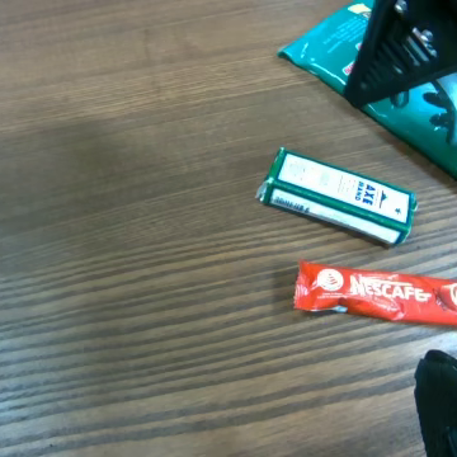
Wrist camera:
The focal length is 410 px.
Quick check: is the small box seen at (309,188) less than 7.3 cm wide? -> Yes.
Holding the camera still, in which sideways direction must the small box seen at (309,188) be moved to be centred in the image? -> Left.
